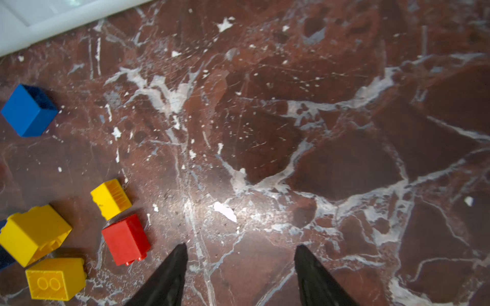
What forward advance puts the fingertips level with the small yellow lego at column 57, row 276, in cm? Return JSON. -> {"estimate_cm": 4.8}
What forward distance along the approach axis separates the fingertips from the blue lego at column 34, row 104, in cm? Return JSON. -> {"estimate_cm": 11.0}
the move, not forward, that aims the claw at the small yellow lego at column 57, row 276, in cm? Return JSON. Use signs: + is right and up. -> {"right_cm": -19.0, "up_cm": -10.3}
Please give the horizontal and the vertical move that line up the jaws with the blue lego at column 34, row 104. (Unit: cm) Return JSON. Use signs: + is right and up. -> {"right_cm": -19.5, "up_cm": 5.3}
